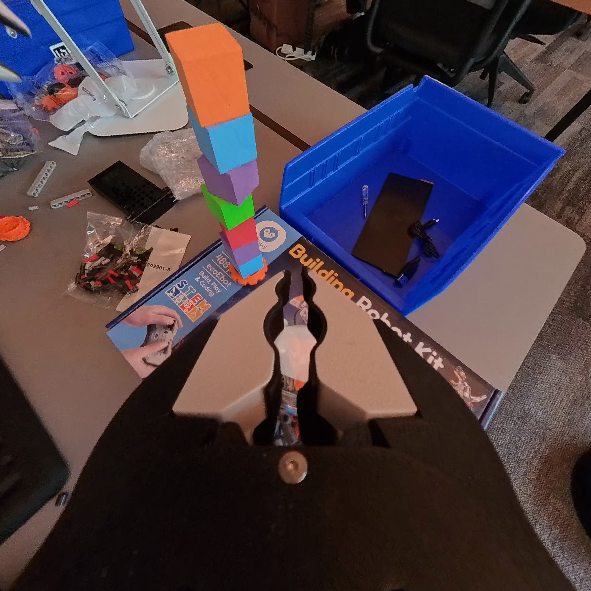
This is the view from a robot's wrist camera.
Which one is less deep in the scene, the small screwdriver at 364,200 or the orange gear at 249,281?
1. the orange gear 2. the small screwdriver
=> 1. the orange gear
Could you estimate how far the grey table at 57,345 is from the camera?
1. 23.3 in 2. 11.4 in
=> 2. 11.4 in
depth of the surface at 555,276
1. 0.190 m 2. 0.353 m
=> 2. 0.353 m
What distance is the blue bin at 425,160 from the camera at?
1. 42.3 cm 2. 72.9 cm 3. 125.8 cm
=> 1. 42.3 cm
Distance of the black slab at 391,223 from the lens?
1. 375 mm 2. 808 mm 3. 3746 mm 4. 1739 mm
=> 1. 375 mm
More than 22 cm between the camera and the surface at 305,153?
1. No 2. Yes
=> 2. Yes
